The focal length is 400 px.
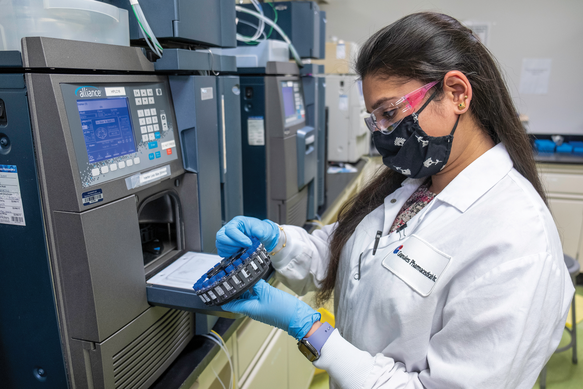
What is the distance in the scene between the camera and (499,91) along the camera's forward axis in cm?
89

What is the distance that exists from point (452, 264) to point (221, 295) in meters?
0.46

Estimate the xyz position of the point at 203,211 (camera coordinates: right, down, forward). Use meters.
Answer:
(-0.22, 0.04, 1.02)

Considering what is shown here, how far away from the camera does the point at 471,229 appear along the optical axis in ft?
2.62

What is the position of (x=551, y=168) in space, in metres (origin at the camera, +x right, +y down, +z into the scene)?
(2.14, -0.22, 3.29)

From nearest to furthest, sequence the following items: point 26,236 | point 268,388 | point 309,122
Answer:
point 26,236 < point 268,388 < point 309,122

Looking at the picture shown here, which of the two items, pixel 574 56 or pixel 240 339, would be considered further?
pixel 574 56

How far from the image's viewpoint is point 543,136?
12.4 ft

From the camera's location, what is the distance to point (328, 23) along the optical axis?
153 inches

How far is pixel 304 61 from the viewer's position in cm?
202

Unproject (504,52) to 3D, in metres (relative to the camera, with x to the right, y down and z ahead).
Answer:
(1.94, -1.29, 3.65)

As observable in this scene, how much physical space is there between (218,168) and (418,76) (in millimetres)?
558

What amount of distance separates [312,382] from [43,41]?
7.28ft

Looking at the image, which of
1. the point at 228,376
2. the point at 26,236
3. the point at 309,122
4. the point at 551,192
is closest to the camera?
the point at 26,236

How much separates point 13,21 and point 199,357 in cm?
80

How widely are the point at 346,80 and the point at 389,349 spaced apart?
7.50 feet

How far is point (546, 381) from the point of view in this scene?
7.66ft

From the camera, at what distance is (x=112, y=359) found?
76 centimetres

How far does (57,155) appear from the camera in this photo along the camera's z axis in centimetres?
65

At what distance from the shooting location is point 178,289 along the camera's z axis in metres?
0.83

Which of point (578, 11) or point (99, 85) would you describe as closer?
point (99, 85)

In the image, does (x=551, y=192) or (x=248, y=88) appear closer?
(x=248, y=88)

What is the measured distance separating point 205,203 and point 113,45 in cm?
42
